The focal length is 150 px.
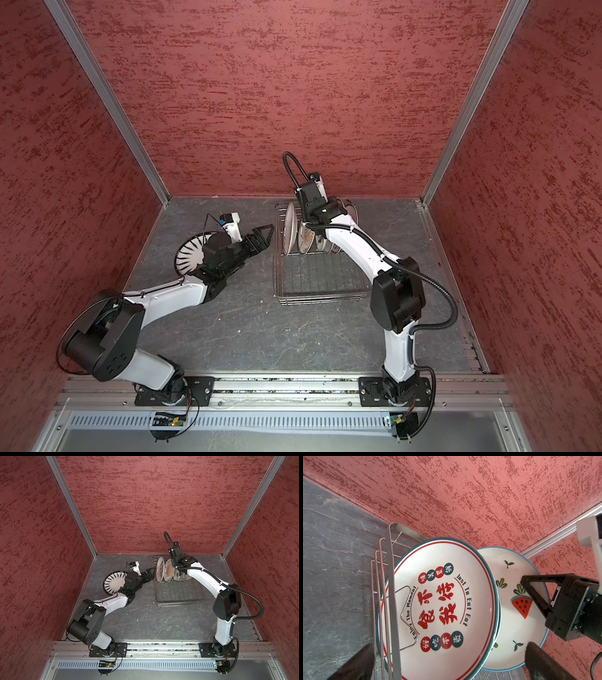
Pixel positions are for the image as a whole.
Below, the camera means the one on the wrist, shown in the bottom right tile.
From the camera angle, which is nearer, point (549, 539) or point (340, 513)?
point (340, 513)

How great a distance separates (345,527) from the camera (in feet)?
1.01

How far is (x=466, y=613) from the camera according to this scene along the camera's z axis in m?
0.21

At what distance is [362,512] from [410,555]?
20.4 cm

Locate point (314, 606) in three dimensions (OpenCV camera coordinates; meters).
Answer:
(-0.194, 0.051, 0.212)

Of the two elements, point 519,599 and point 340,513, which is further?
point 340,513

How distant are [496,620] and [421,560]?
153mm

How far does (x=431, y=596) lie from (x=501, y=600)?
0.13 meters

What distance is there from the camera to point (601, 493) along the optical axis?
573mm

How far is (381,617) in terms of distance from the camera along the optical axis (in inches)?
9.78

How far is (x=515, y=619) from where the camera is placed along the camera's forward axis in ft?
0.87

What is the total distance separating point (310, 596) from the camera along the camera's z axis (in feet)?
0.70

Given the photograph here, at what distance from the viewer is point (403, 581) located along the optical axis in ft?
0.87

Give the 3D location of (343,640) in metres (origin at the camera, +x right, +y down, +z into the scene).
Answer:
(-0.158, 0.097, 0.219)

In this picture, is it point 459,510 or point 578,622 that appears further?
point 459,510

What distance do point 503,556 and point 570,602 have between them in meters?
0.14

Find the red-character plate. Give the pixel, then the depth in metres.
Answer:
(441, 609), 0.225 metres

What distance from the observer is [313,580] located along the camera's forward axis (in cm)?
22.5
